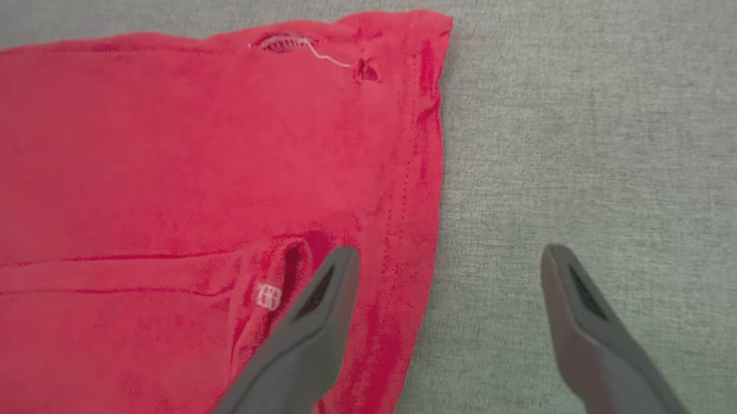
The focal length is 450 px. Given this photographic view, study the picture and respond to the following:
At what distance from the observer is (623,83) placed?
0.507ft

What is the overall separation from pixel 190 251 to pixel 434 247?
0.291 ft

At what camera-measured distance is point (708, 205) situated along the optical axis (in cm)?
13.5

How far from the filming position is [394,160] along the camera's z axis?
0.162m

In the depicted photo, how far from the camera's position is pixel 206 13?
0.702 ft

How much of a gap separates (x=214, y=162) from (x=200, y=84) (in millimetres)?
37

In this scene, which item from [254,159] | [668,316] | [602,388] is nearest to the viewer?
[602,388]

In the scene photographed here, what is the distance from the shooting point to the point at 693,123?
0.144 m

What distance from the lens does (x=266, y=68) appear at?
187 millimetres

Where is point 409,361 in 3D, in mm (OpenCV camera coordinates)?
(13, 49, 144)

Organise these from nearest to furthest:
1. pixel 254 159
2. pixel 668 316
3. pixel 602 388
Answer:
pixel 602 388 → pixel 668 316 → pixel 254 159

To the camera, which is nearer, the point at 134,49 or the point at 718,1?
the point at 718,1

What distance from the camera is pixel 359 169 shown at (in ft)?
0.539

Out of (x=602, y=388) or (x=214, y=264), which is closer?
(x=602, y=388)

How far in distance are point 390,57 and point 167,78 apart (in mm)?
98

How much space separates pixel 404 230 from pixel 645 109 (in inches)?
3.92

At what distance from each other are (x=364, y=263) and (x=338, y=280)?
60 mm

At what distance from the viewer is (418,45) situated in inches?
6.75

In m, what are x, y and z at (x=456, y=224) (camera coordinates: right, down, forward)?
(0.031, 0.006, 0.155)

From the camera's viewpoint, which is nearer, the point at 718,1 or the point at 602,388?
the point at 602,388

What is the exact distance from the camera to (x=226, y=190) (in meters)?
0.177

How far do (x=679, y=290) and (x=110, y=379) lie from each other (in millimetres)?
191

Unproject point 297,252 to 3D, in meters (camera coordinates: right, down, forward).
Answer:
(-0.024, 0.015, 0.159)
